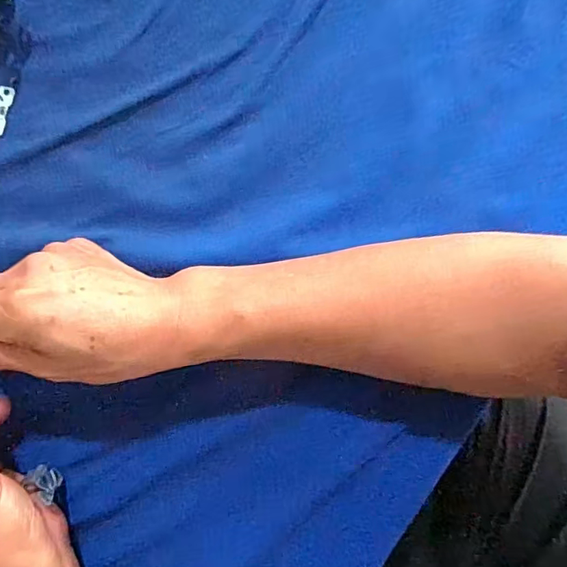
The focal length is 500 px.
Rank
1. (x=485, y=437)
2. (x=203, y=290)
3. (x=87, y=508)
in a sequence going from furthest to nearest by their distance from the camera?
(x=485, y=437) > (x=87, y=508) > (x=203, y=290)

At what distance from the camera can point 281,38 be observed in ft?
1.085

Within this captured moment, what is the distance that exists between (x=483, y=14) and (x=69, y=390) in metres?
0.352

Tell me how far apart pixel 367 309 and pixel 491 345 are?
0.061 meters

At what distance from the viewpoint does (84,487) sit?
313 millimetres

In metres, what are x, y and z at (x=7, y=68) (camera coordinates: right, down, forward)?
(-0.184, -0.142, 0.318)

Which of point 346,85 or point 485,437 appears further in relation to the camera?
point 485,437

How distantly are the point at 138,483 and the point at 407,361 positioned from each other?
0.199 m

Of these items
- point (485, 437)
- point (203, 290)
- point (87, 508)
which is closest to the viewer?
point (203, 290)

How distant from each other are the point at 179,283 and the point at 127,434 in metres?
0.124

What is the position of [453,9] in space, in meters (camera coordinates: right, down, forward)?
(0.101, -0.166, 0.336)

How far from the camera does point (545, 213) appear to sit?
1.093ft

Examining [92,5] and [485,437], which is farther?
[485,437]

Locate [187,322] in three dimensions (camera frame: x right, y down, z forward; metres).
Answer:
(-0.053, 0.022, 0.266)

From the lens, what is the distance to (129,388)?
13.00 inches

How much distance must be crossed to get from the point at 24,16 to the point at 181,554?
376 mm

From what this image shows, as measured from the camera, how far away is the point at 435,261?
26.7 cm

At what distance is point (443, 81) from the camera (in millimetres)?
333

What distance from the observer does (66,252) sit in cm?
26.9

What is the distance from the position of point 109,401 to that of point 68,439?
0.037 m

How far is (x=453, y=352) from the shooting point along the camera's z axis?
0.874 ft

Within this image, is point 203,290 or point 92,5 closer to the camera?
point 203,290

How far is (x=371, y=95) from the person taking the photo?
0.329 meters
